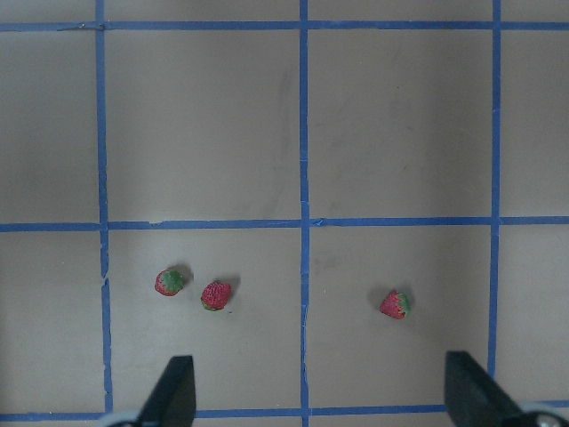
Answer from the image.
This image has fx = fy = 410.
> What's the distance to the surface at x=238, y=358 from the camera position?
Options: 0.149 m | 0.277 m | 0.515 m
0.515 m
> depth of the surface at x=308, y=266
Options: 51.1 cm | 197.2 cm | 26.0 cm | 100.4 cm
51.1 cm
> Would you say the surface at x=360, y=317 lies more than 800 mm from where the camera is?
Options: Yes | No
No
